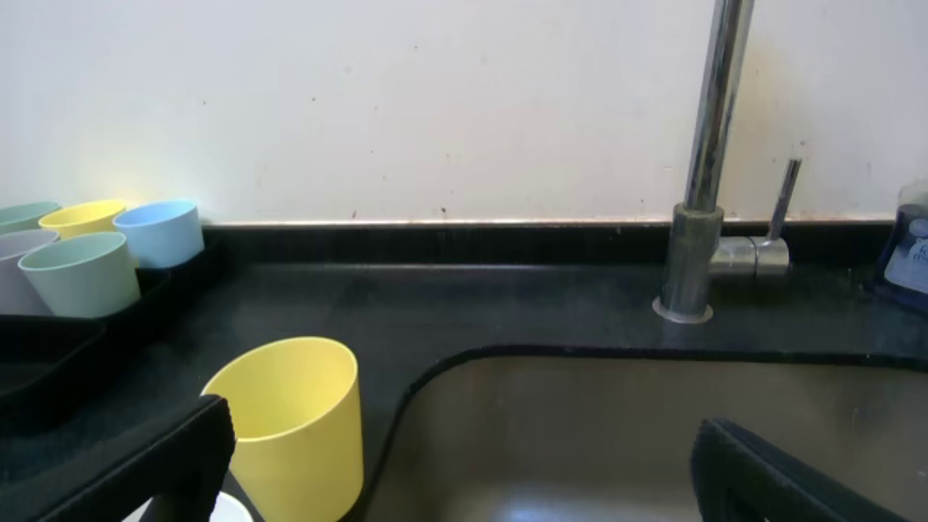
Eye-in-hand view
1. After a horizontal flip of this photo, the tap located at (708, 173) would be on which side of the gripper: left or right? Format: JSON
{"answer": "left"}
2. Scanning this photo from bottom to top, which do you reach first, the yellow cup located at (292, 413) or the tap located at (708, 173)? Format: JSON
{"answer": "the yellow cup"}
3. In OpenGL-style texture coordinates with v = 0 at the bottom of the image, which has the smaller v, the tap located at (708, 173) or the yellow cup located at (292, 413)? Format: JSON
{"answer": "the yellow cup"}
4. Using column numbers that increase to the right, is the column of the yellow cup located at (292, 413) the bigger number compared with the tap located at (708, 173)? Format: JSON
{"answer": "no"}
